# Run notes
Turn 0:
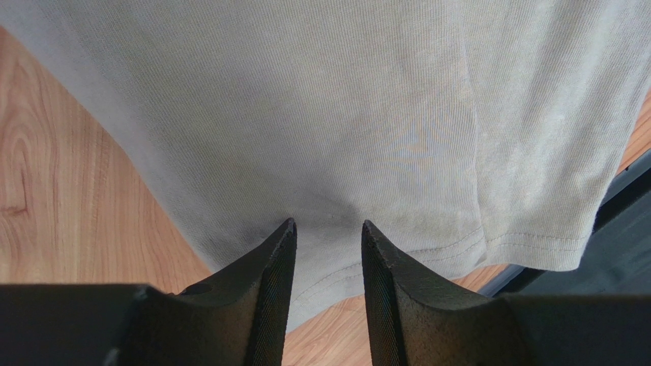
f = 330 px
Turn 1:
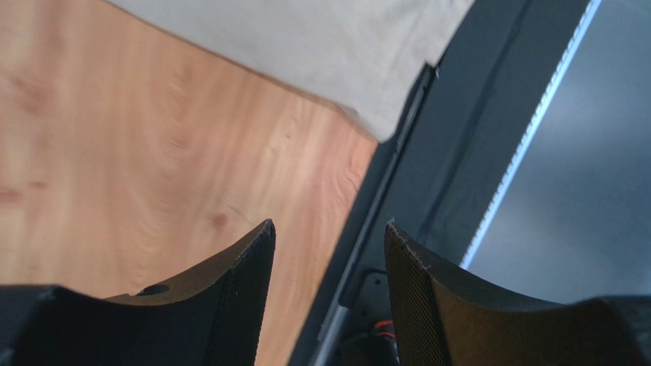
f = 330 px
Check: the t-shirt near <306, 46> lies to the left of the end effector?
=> yes
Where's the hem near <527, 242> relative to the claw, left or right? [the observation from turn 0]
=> right
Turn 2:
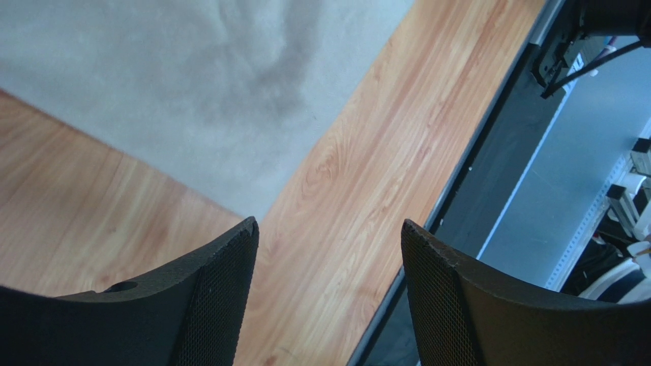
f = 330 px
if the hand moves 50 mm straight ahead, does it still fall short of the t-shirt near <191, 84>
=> yes
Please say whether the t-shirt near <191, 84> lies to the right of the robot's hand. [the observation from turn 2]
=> no
